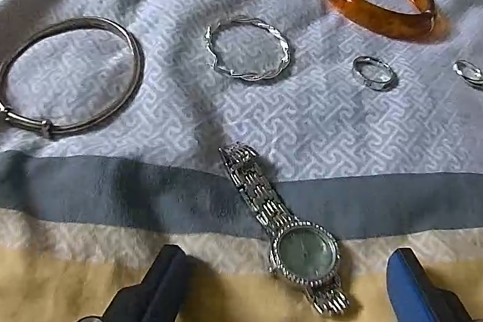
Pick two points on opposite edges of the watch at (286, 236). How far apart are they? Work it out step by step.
Physical size ≈ 5.8 cm
Opposite edges: (230, 176), (349, 305)
Size in pixels = √((349 - 230)² + (305 - 176)²) = 176 px
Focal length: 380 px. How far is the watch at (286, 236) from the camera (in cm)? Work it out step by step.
Distance from the camera = focal length · physical size / size in pixels = 380 · 5.8 / 176 = 12.5 cm
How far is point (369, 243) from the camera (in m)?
0.124
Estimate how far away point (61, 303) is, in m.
0.090
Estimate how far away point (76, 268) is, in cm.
9.8
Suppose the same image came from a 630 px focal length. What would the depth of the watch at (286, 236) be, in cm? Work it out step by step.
Distance from the camera = focal length · physical size / size in pixels = 630 · 5.8 / 176 = 20.8 cm
